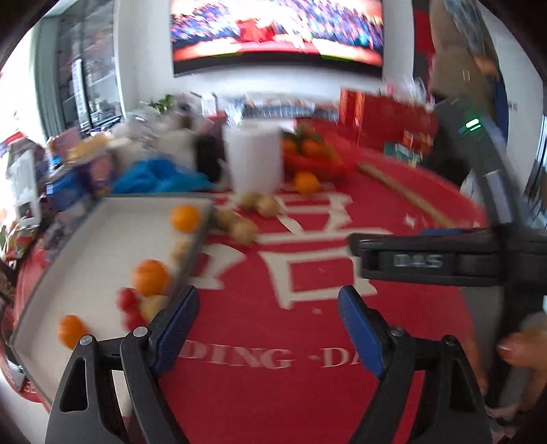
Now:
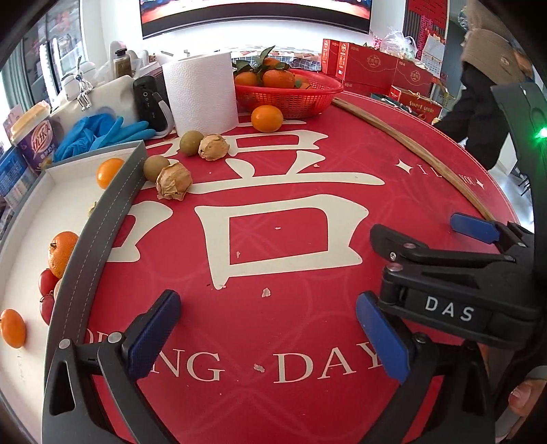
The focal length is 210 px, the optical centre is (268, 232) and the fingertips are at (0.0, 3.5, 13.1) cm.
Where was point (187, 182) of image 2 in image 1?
[254, 233]
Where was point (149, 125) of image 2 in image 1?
[207, 177]
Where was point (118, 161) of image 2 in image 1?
[192, 208]
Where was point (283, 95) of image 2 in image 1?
[318, 165]
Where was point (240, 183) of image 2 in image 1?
[290, 236]
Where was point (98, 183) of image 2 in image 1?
[171, 222]
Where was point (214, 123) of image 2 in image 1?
[265, 184]
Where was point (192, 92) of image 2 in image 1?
[251, 159]
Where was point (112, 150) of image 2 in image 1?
[182, 197]
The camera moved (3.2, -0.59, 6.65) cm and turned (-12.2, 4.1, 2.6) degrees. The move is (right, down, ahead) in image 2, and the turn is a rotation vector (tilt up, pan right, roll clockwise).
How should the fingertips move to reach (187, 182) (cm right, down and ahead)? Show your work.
Match in image 1: (254, 233)
Lens distortion: too large to triangulate
Estimated depth ≈ 15.4 cm
Right of the camera ≈ -6.4 cm
Down from the camera ≈ -4.0 cm
Offset = (right, down, depth) - fingertips = (-6.4, -4.0, 15.4) - (0.0, 3.5, 13.1) = (-6.4, -7.5, 2.3) cm
Between the fingers? no
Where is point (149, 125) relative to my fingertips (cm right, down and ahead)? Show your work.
Match in image 1: (207, 177)
Lens distortion: too large to triangulate
Estimated depth ≈ 22.4 cm
Right of the camera ≈ -16.1 cm
Down from the camera ≈ -14.6 cm
Offset = (right, down, depth) - fingertips = (-16.1, -14.6, 22.4) - (0.0, 3.5, 13.1) = (-16.1, -18.1, 9.3) cm
Between the fingers? no
